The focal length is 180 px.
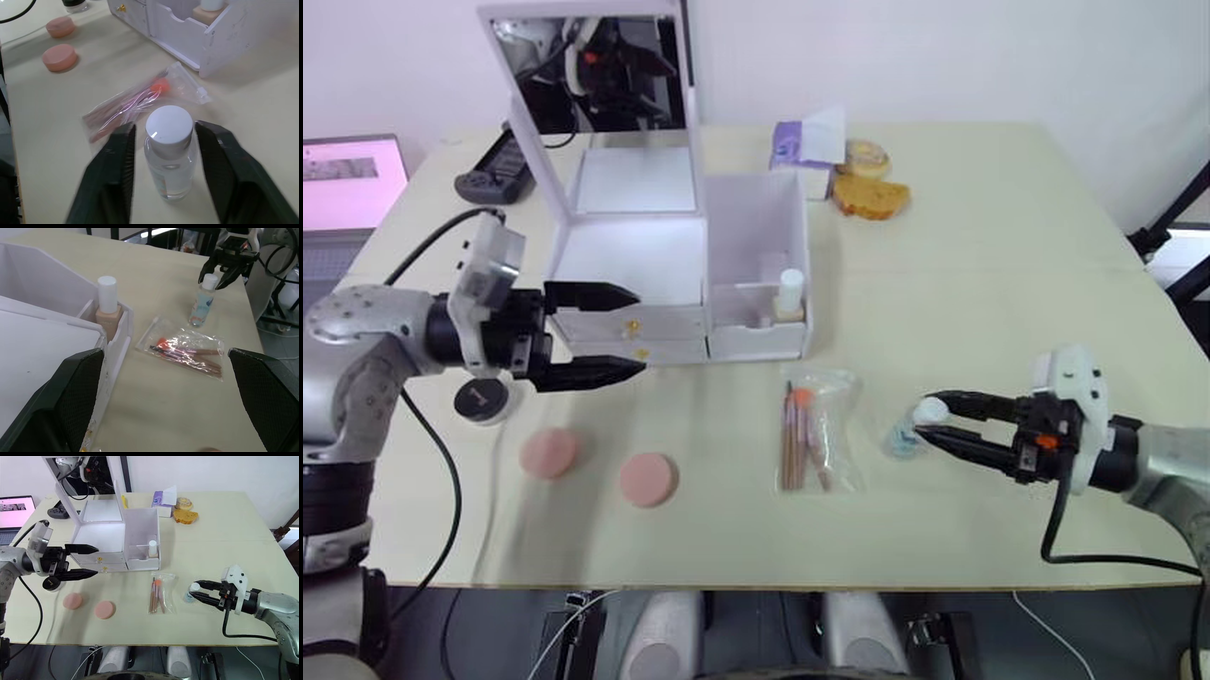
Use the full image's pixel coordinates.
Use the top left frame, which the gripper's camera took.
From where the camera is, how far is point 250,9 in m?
0.21

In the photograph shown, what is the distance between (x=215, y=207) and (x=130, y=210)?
3.6cm

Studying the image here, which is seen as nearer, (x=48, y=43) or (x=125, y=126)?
(x=125, y=126)

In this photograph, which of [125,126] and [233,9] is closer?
[125,126]

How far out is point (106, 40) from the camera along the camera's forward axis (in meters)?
0.35

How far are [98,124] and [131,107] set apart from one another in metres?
0.05

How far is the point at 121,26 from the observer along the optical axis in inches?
14.96

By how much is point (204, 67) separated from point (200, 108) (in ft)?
0.19

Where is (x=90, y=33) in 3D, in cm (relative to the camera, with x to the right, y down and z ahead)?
(-12.4, -16.1, 37.6)

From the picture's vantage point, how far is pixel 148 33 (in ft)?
1.02

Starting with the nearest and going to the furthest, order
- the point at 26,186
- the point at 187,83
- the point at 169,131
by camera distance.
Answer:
1. the point at 169,131
2. the point at 26,186
3. the point at 187,83

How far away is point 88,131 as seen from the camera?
0.743 feet

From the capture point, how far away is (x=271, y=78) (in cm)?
24.9

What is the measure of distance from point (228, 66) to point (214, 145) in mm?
231

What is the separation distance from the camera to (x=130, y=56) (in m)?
0.31

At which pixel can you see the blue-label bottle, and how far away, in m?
(169,154), 0.095 m

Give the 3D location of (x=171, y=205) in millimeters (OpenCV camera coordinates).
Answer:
(19, 84, 162)

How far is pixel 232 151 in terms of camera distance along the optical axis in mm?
66
